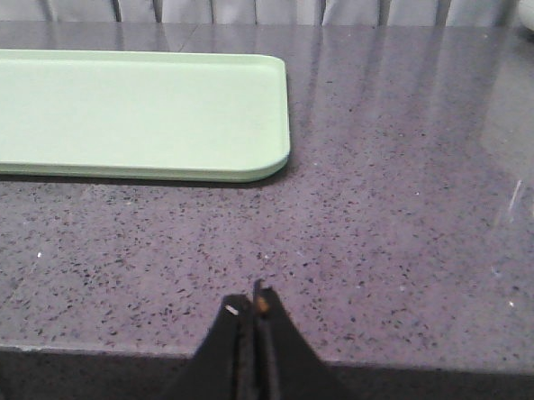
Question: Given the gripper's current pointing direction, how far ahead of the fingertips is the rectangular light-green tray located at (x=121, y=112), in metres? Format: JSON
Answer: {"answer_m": 0.286}

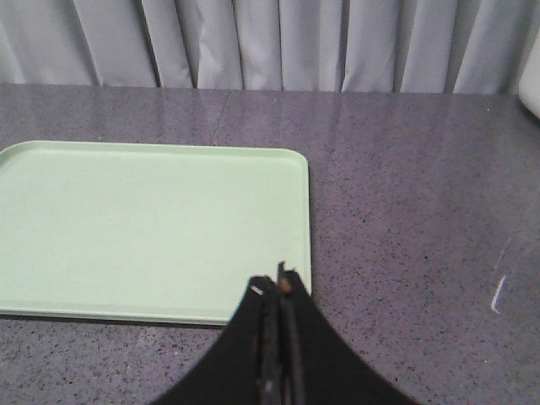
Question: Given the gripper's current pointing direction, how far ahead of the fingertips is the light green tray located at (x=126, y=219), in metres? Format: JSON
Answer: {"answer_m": 0.284}

